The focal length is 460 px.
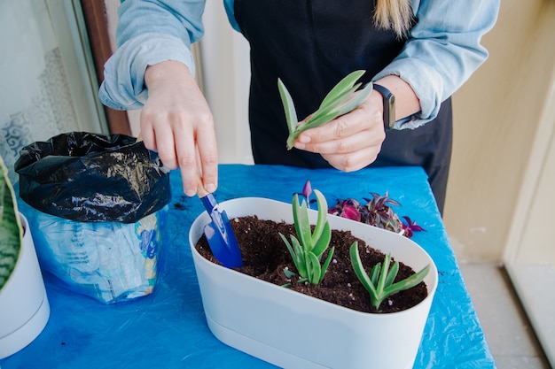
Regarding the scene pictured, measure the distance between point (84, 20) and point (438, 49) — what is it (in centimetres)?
90

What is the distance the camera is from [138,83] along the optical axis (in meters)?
0.69

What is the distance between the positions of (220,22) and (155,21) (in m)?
0.76

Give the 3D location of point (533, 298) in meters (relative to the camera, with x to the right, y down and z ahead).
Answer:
(0.86, 0.38, 1.54)

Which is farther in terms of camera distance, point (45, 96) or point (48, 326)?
point (45, 96)

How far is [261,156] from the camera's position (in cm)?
112

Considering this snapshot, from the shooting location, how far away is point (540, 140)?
1.45 meters

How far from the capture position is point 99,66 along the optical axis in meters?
1.23

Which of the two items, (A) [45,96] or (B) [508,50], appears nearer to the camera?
(A) [45,96]

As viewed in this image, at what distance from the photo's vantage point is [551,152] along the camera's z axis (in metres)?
1.45

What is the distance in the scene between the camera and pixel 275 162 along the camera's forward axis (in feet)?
3.55

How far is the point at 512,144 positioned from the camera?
1.48 m

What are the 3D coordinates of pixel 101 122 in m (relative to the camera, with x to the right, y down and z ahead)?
(-0.50, -0.18, 1.30)

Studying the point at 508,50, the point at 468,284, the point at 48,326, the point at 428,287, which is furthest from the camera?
the point at 468,284

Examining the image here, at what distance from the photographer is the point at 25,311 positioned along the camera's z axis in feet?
1.95

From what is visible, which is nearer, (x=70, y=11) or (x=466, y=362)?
(x=466, y=362)

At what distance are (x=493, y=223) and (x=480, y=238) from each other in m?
0.08

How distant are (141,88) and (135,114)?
0.72m

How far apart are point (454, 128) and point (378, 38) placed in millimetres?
787

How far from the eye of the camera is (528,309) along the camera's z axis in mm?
1523

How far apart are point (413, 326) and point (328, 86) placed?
546mm

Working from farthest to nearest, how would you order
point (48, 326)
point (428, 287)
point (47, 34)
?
point (47, 34) > point (48, 326) > point (428, 287)

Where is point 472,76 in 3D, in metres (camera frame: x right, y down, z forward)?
(0.60, -0.33, 1.41)
